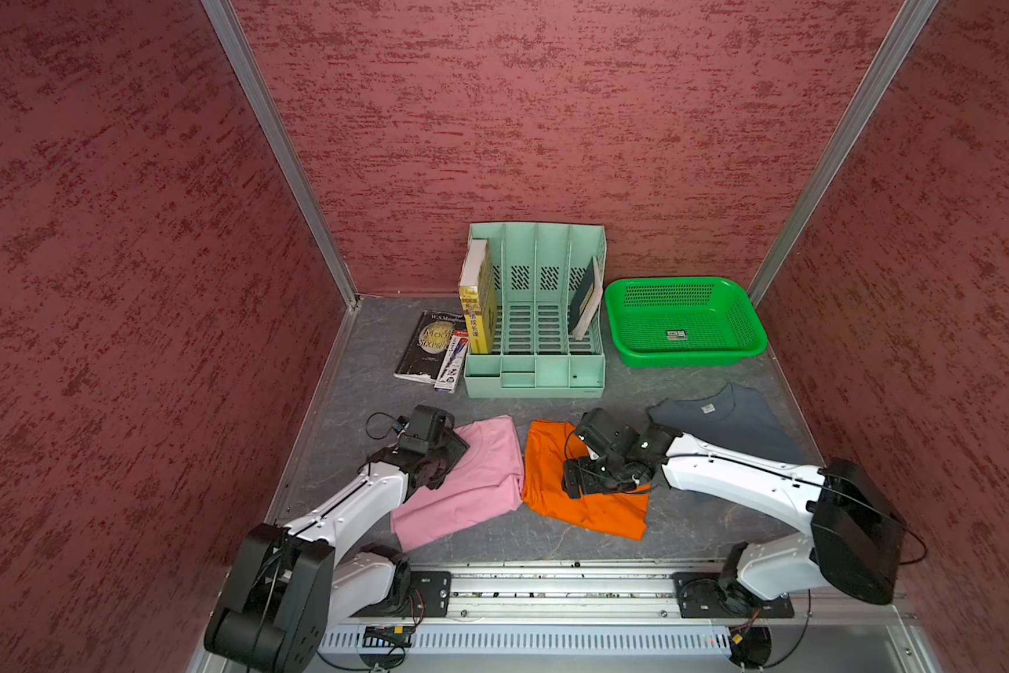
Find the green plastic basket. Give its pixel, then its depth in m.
(654, 323), 1.171 m
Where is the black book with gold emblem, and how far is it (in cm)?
(422, 357), 106.8 cm
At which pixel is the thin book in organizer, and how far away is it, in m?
(587, 302), 1.029 m
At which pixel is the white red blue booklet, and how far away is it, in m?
(453, 359), 1.048 m
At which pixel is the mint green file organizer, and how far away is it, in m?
(550, 304), 1.205 m
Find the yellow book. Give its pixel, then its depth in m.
(480, 302), 0.910 m
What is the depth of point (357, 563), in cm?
60.3
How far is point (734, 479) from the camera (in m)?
0.506
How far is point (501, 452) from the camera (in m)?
0.911
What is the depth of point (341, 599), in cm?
51.7
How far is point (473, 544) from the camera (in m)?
0.811
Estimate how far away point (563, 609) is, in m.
0.744
